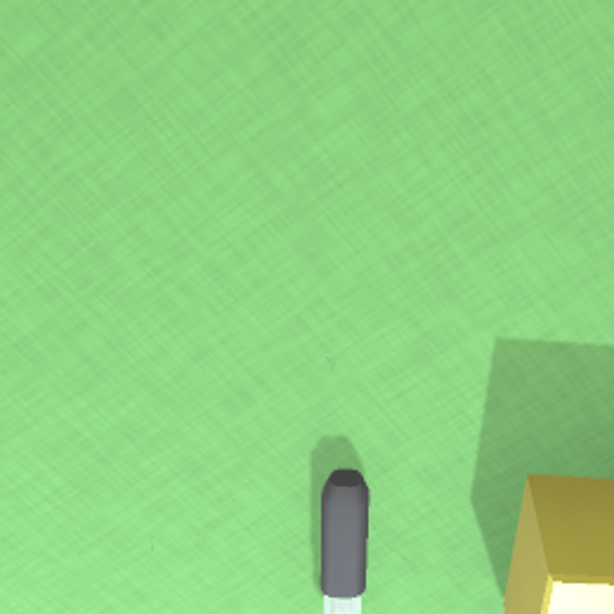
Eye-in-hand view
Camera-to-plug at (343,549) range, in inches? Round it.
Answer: The estimated depth of the plug at (343,549) from the camera is 11 inches.
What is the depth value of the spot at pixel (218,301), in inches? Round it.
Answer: The spot at pixel (218,301) is at a depth of 10 inches.
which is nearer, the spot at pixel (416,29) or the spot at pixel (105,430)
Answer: Of the spot at pixel (416,29) and the spot at pixel (105,430), nearest the camera position is the spot at pixel (416,29).
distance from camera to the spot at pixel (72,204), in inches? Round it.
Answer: Measured from the camera, the spot at pixel (72,204) is 10 inches away.
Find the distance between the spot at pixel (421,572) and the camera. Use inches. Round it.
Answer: Looking through the camera, the spot at pixel (421,572) is about 12 inches away.
